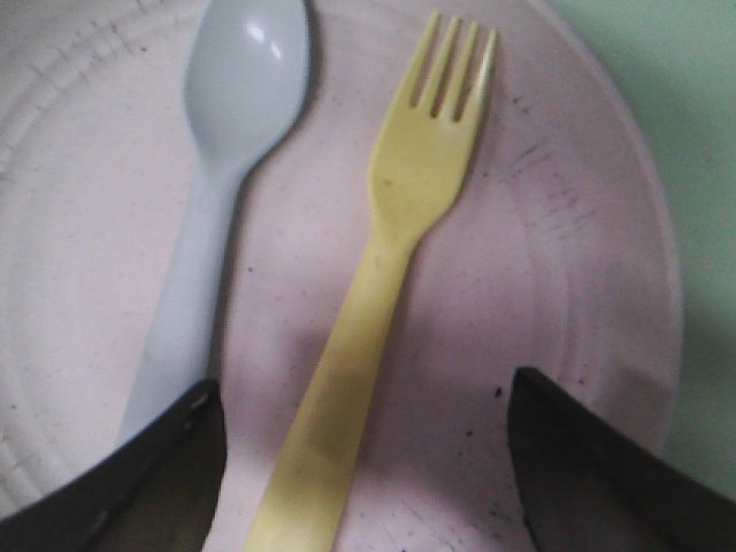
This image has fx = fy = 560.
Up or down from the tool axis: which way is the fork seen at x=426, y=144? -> For pointing at the fork seen at x=426, y=144, the required vertical shift in the gripper's frame is up.
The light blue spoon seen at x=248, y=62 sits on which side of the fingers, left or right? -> Going by the photo, left.
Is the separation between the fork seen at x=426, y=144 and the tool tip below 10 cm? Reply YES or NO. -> YES.
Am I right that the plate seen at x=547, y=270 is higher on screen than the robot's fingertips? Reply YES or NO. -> YES.
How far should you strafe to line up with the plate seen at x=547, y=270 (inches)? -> 1.9 in right to line up with the plate seen at x=547, y=270.
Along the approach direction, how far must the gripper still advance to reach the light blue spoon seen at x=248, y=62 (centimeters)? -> 6.0 cm more.
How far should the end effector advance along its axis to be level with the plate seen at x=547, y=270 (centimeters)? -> Approximately 5.1 cm.
